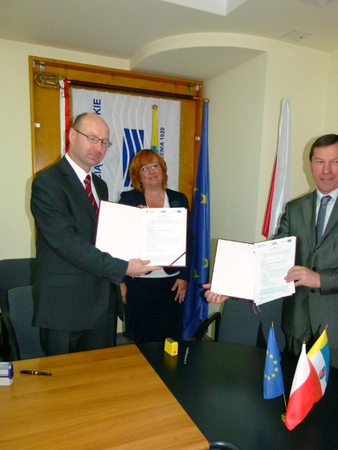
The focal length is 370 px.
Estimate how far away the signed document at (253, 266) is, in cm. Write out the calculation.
Edges: (210, 283), (294, 283)
Physical size ~ 34.4 cm
Apparent size = 294 - 210 = 84 px
Depth = focal length * physical size / apparent size = 370 * 34.4 / 84 = 151.5 cm
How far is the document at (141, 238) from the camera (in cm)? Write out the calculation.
Edges: (96, 230), (186, 239)
Physical size ~ 39.2 cm
Apparent size = sqrt((186 - 96)**2 + (239 - 230)**2) = 90 px
Depth = focal length * physical size / apparent size = 370 * 39.2 / 90 = 161.2 cm
